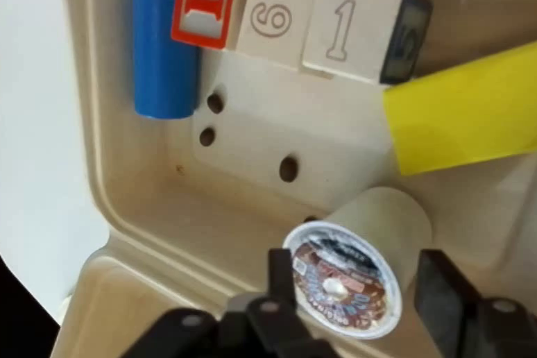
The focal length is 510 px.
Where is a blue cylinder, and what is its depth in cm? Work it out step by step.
Pixel: (165, 59)
Edge pixels: (133, 51), (198, 49)
Apparent size = sqrt((198 - 133)^2 + (51 - 49)^2) = 65 px
Actual size: about 3.0 cm
Depth = focal length * actual size / apparent size = 510 * 3.0 / 65 = 23.5 cm
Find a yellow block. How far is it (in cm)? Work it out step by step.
Pixel: (520, 102)
Edge pixels: (489, 56), (514, 154)
Apparent size = sqrt((514 - 489)^2 + (154 - 56)^2) = 101 px
Actual size: about 3.0 cm
Depth = focal length * actual size / apparent size = 510 * 3.0 / 101 = 15.1 cm
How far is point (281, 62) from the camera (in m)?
0.184
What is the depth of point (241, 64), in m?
0.234
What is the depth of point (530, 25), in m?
0.164
